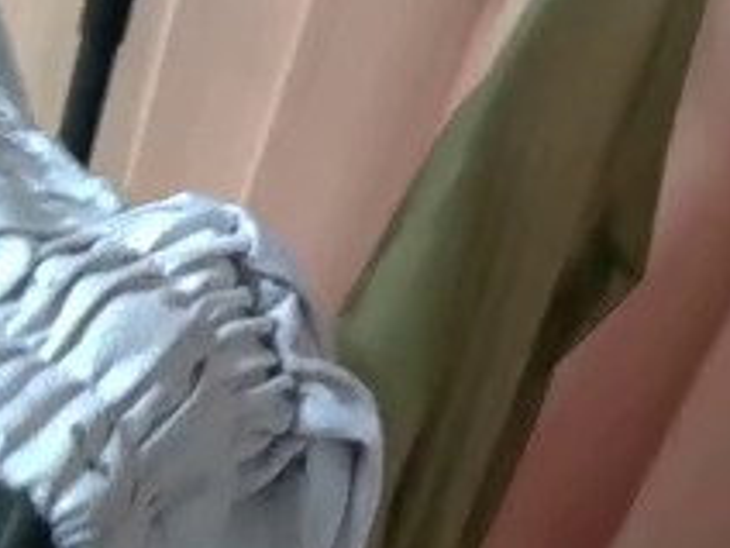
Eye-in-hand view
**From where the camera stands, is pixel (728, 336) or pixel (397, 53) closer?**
pixel (728, 336)

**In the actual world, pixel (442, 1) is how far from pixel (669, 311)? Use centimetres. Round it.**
23 centimeters

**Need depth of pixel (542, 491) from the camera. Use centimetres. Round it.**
69 centimeters

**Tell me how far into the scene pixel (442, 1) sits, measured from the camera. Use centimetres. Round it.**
67 centimeters

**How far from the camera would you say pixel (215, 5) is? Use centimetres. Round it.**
77 centimeters

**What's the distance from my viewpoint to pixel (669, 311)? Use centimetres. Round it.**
60 centimeters

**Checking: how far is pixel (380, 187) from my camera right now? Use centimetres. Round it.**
74 centimeters

